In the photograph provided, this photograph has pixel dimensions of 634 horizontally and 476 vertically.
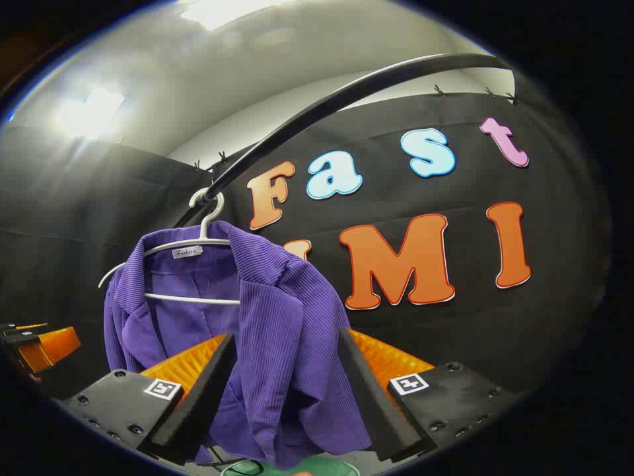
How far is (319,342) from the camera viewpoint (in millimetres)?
234

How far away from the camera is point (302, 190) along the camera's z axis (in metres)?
0.955

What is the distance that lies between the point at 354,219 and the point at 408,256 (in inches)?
10.09

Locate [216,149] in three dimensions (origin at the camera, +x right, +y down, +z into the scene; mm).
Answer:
(-1090, -1157, 2029)

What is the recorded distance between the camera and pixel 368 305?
0.722m

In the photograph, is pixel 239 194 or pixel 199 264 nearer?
pixel 199 264

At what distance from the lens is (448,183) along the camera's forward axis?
64.2 centimetres

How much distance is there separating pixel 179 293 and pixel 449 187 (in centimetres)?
85.0

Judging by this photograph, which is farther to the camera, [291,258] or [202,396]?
[291,258]

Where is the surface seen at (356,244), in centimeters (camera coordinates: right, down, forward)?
(15.0, 2.6, 78.2)

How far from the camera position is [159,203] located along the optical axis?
955 mm

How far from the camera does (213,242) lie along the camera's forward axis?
29.8 cm

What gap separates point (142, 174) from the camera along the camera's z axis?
88.1 centimetres

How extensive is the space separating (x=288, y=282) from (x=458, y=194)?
0.689m

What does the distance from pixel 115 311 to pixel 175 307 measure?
12.0cm

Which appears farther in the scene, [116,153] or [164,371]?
[116,153]

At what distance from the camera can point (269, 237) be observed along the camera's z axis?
99.4 cm

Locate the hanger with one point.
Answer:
[201, 241]
